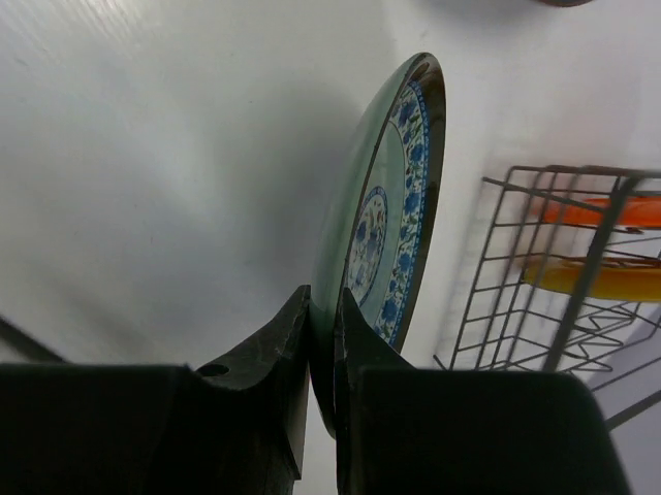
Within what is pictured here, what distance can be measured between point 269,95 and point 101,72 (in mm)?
79

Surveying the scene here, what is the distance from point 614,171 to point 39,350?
499mm

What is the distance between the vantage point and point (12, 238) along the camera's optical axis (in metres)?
0.186

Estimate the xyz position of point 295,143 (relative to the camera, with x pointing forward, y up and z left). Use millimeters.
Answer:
(238, 59, 26)

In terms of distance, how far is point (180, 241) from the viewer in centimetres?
22.5

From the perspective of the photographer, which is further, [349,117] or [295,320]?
[349,117]

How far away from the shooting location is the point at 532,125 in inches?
13.21

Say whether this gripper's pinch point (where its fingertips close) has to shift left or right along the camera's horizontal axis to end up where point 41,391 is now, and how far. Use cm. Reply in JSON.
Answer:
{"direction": "left", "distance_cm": 1.9}

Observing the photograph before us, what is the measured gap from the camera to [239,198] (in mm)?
233

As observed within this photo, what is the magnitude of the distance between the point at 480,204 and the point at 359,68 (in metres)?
0.163

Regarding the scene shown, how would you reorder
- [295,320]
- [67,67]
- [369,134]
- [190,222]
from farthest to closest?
[190,222] → [67,67] → [369,134] → [295,320]

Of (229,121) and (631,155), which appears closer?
(229,121)

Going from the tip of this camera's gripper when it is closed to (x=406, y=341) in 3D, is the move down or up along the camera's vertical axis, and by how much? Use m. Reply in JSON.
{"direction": "down", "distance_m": 0.067}

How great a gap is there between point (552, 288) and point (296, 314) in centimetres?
30.9

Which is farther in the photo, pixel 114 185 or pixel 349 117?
pixel 349 117

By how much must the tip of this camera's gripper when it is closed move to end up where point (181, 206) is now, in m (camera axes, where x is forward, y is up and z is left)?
(0.069, 0.039, 0.080)

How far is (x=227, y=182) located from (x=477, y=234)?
0.224 m

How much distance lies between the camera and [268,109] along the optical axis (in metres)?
0.222

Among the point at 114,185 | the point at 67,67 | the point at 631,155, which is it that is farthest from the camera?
the point at 631,155

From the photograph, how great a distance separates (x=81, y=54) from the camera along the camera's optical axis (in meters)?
0.173

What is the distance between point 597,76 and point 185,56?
347 millimetres

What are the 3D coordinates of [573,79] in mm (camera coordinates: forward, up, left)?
(340, 140, -199)

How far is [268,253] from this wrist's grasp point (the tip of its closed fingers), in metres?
0.114

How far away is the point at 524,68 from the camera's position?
0.307m

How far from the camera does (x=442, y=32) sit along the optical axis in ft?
0.852

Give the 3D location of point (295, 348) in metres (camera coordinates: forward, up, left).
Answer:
(0.092, -0.024, 0.010)

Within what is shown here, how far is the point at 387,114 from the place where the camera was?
0.437 ft
